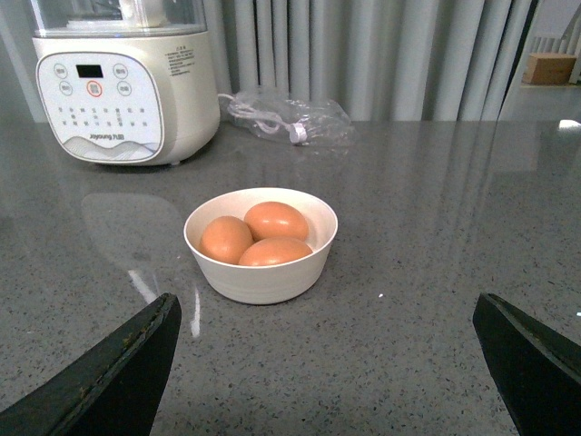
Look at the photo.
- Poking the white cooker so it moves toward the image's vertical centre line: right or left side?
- left
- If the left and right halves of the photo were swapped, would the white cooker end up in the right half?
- yes
